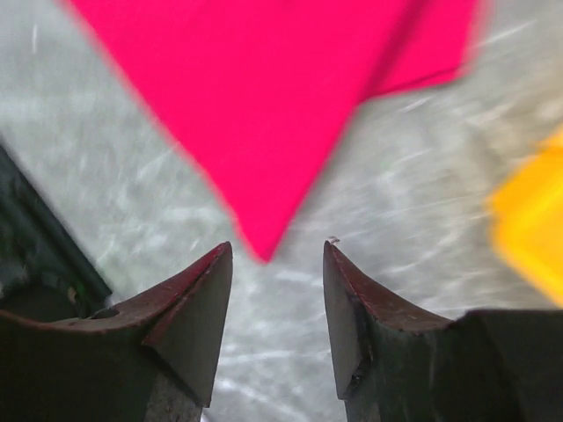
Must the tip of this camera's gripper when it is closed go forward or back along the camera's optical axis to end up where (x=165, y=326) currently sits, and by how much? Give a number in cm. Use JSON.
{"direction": "back", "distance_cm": 7.8}

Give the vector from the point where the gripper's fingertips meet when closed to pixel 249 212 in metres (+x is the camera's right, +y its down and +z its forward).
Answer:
(-0.023, -0.016, 0.103)

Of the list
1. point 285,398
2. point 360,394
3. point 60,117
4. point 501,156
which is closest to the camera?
point 360,394

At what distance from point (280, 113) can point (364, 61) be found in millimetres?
62

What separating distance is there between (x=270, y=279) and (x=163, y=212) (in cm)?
9.9

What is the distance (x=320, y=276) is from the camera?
0.270 m

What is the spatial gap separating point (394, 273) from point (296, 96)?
149 millimetres

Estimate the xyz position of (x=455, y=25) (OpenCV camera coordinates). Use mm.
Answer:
(99, -109, 204)

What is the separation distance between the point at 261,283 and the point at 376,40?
7.55 inches

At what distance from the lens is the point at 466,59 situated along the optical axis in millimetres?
210

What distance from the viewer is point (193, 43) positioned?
8.72 inches

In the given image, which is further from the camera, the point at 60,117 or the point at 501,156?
the point at 60,117

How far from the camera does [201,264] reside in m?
0.118

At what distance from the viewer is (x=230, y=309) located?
0.951 ft

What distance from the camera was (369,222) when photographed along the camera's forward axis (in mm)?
252

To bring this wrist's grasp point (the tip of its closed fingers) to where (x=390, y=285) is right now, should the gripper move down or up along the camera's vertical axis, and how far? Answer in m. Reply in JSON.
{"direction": "down", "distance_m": 0.040}

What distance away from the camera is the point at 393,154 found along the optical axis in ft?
0.767

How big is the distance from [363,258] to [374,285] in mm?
167

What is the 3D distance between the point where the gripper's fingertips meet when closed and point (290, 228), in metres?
0.111

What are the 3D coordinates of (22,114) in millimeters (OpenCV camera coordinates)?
(-198, -70, 254)

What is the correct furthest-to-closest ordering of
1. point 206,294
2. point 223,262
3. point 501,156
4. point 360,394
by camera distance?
point 501,156 → point 223,262 → point 206,294 → point 360,394

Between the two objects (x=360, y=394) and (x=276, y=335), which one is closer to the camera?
(x=360, y=394)

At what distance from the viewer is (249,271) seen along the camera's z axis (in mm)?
276

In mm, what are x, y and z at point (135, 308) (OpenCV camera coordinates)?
(-36, 23, 80)

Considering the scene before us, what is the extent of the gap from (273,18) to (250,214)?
130 mm

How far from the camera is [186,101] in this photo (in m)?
0.236

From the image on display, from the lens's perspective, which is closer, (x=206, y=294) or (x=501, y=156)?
(x=206, y=294)
